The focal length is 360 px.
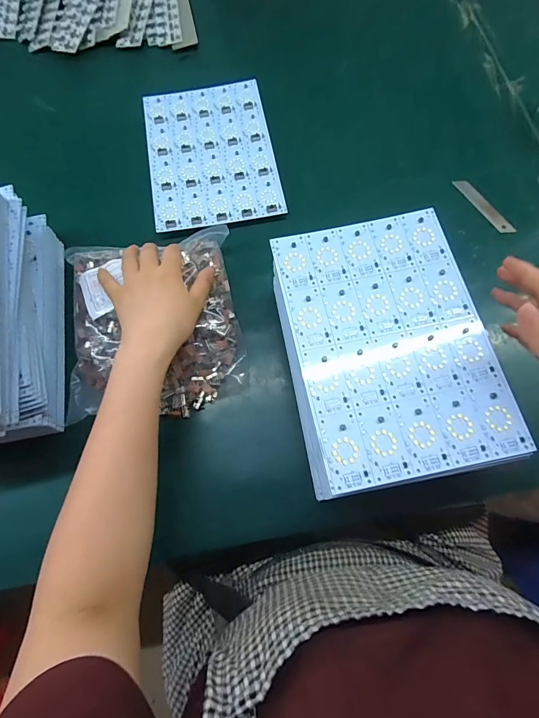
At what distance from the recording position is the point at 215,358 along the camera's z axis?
0.389m

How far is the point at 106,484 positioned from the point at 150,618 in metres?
0.267

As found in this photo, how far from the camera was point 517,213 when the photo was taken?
454 millimetres

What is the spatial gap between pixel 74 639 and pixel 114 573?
0.044 m

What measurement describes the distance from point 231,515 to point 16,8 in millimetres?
847

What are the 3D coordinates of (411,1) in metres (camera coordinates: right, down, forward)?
(0.227, -0.574, 0.581)

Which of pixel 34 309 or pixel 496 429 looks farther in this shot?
pixel 34 309

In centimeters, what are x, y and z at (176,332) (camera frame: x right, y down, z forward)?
(-8.7, -2.5, 33.8)

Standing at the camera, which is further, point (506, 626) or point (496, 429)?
point (496, 429)

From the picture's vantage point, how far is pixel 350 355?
31.6cm

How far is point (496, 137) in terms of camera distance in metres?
0.491

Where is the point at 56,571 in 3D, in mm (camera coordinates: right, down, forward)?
(-149, 149, 254)

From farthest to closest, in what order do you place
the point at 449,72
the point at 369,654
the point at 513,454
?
the point at 449,72 → the point at 513,454 → the point at 369,654

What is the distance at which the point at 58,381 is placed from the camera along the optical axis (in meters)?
0.387

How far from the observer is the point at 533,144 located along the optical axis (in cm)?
48.5

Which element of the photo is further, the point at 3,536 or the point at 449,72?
the point at 449,72

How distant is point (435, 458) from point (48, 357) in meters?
0.381

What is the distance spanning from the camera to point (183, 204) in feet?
1.509

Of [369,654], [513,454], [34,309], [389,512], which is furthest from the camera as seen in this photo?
[389,512]

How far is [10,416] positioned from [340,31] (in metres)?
0.716

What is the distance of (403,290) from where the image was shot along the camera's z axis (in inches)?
13.18

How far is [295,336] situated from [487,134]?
1.405ft

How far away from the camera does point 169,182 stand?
46.9 centimetres
